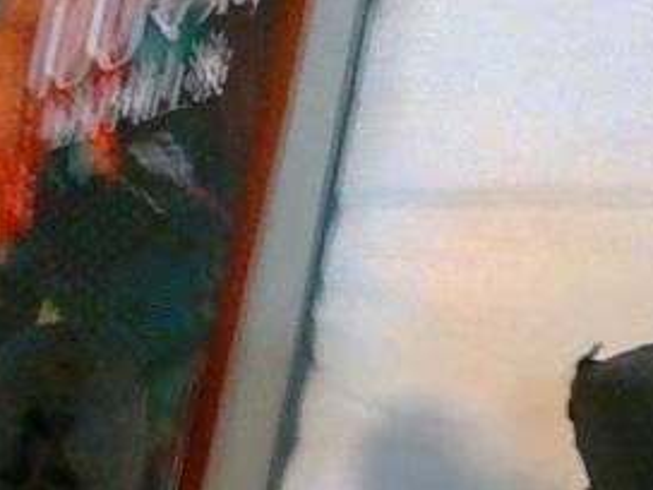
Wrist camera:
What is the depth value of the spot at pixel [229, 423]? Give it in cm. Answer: 15.2
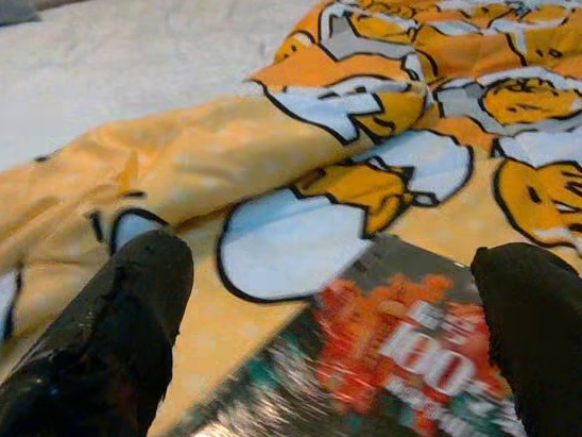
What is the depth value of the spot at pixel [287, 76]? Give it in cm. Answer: 51.4
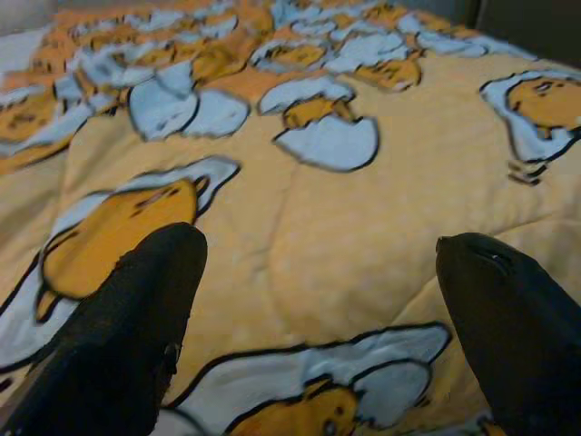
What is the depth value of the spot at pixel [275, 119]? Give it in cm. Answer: 48.1
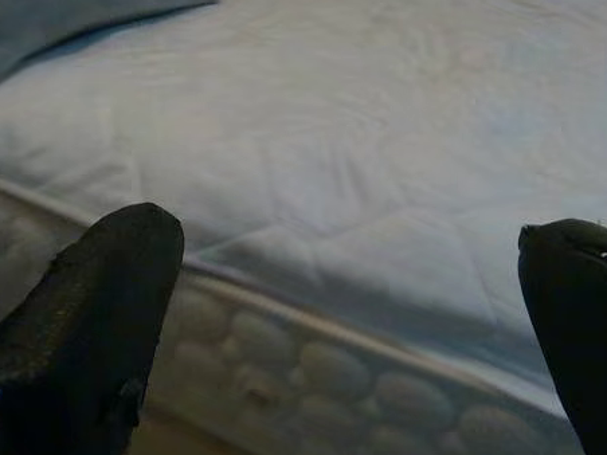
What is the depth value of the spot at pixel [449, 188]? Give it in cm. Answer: 45.3
